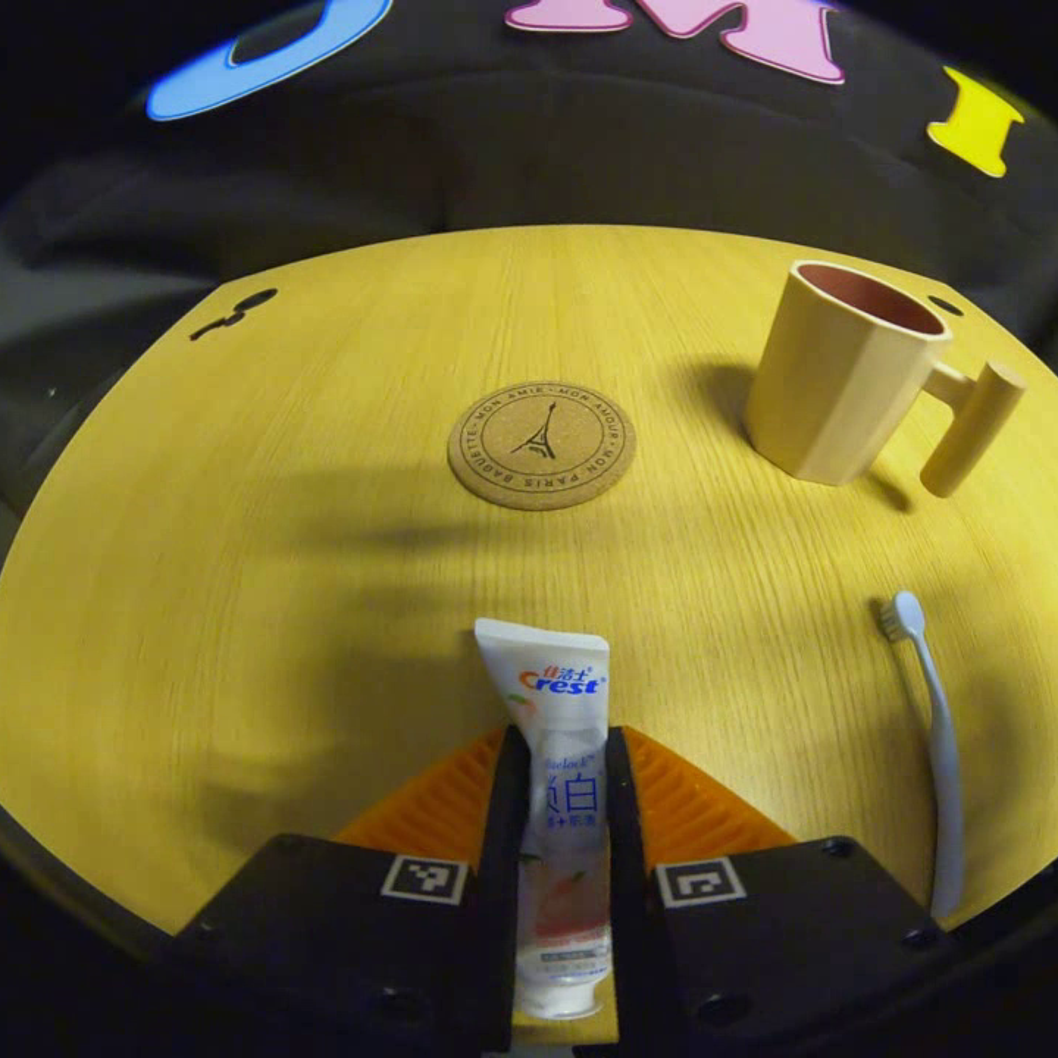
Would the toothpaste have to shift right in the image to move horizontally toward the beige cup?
Yes
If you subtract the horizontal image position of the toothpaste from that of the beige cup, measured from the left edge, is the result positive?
Yes
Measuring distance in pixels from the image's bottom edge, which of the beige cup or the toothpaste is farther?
The beige cup
